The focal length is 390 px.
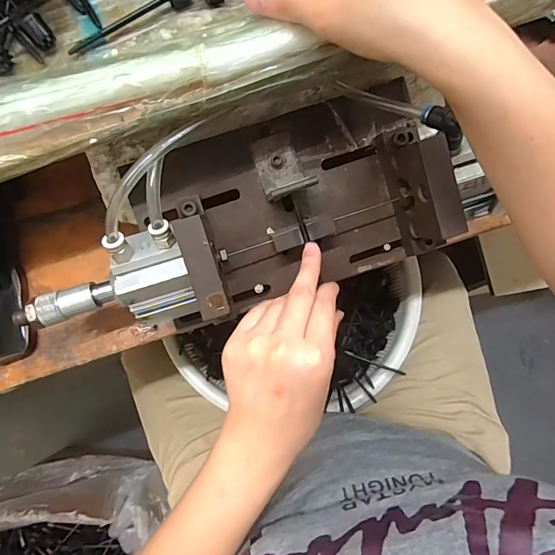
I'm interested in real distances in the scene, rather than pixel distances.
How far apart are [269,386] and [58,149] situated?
19.6 cm

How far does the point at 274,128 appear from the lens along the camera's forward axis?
1.054ft

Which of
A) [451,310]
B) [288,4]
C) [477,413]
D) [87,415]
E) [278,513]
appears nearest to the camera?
[288,4]

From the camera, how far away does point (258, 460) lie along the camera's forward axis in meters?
0.248

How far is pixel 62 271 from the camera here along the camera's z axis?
36.0 cm

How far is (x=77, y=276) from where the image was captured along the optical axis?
0.360m

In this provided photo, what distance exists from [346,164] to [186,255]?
0.161 m

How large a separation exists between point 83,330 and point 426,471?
30.4 centimetres

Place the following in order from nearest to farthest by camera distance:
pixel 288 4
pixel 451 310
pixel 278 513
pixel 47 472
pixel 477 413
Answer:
pixel 288 4
pixel 278 513
pixel 477 413
pixel 451 310
pixel 47 472

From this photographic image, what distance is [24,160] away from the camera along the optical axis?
23.5 cm

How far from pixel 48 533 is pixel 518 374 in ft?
3.396

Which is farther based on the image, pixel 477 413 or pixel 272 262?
pixel 477 413

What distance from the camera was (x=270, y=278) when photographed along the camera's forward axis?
13.35 inches

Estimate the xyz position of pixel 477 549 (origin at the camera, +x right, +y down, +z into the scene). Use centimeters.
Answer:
(9.3, 12.6, 19.0)

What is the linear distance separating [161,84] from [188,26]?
0.169 feet

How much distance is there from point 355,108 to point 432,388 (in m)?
0.342

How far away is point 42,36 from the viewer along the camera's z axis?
0.769 feet

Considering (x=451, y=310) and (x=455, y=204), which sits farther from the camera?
(x=451, y=310)

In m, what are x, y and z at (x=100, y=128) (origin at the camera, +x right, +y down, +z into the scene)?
(-0.109, -0.092, 0.237)

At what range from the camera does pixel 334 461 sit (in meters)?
0.327

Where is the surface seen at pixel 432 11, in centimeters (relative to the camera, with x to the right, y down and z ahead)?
(7.3, -12.5, 18.3)

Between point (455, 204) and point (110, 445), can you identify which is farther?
point (110, 445)

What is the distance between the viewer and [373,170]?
1.102 feet
